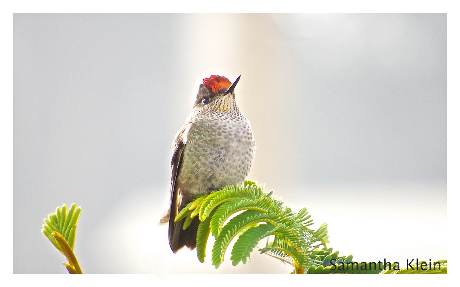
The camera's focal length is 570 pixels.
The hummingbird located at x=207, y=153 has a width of 4.0 cm.
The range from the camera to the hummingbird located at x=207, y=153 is 28.2 cm.
